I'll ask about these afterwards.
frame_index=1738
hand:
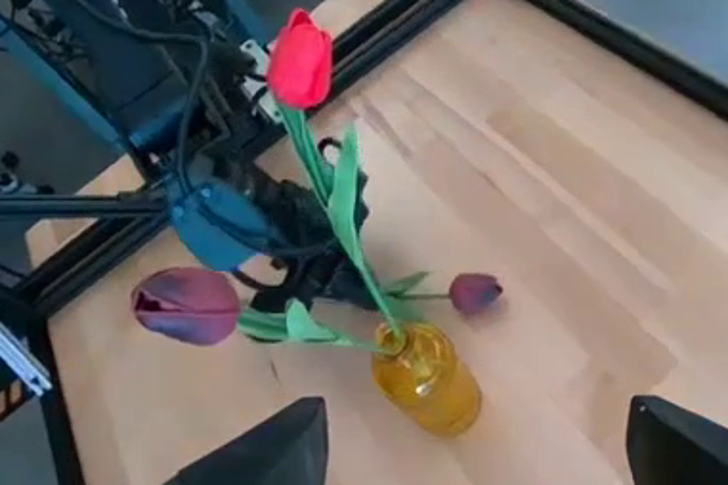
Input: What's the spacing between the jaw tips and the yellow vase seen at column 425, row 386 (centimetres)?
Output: 35.5 centimeters
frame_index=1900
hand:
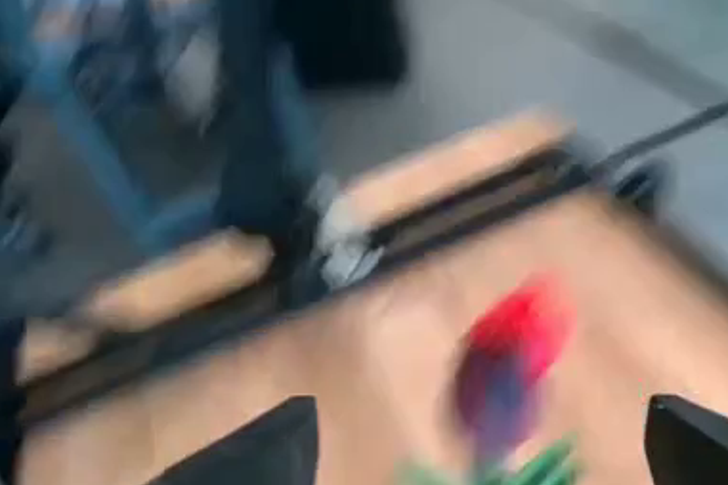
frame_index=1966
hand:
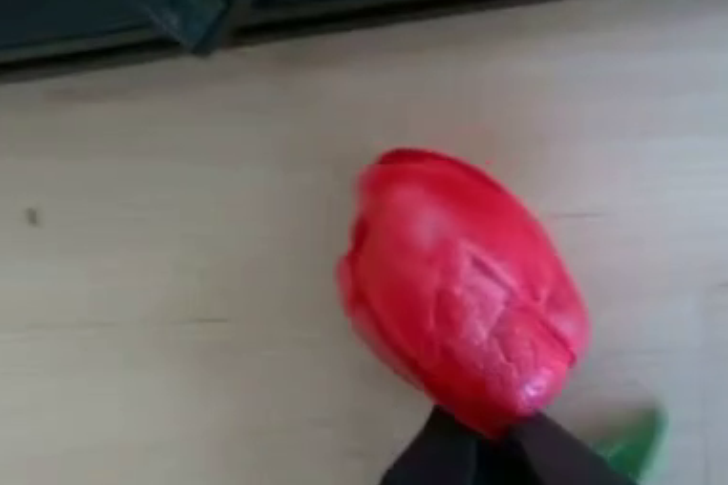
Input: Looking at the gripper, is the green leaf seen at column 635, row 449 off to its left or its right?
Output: right
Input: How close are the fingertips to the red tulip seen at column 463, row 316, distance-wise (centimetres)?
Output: 2.4 centimeters
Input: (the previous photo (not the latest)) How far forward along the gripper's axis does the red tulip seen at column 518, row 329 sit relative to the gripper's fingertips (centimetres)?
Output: 11.8 centimeters
